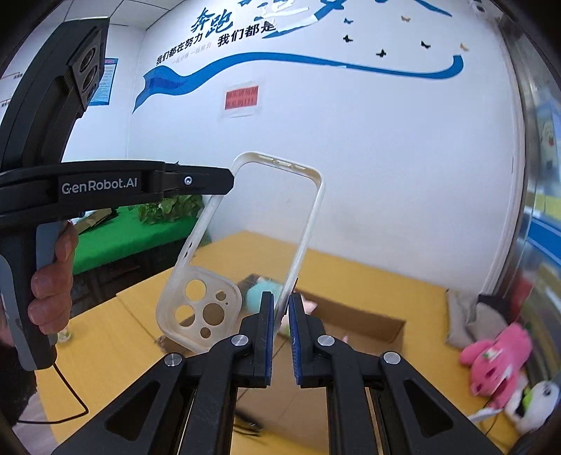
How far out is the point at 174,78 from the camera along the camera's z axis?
1078mm

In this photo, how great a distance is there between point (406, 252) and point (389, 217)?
16.8 centimetres

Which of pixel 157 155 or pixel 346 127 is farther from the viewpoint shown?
pixel 157 155

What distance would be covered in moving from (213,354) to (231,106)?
1.189m

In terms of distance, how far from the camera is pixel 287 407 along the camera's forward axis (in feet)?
0.995

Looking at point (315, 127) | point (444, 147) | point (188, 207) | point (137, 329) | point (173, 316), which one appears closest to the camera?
point (173, 316)

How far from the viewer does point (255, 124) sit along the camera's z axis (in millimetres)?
936

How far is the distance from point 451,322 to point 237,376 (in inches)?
29.17

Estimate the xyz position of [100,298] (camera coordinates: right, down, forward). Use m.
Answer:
(-0.995, 0.320, 0.881)

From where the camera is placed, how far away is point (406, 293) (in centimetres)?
69.9

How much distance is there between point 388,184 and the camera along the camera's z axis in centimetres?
75.3

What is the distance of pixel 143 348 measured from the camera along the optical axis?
0.380 meters

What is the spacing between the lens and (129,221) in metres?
1.164

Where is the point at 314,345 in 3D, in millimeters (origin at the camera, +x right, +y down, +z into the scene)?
(14, 40, 75)

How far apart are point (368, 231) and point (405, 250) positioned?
0.597 ft

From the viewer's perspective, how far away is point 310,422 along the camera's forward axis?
27.4cm

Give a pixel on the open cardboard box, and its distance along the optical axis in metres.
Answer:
(354, 315), 0.476 metres

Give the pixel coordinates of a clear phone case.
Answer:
[274, 224]

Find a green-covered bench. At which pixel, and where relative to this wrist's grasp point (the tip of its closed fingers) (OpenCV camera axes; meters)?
[140, 238], offset (-0.721, -0.050, 0.837)

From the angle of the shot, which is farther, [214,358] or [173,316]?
[173,316]
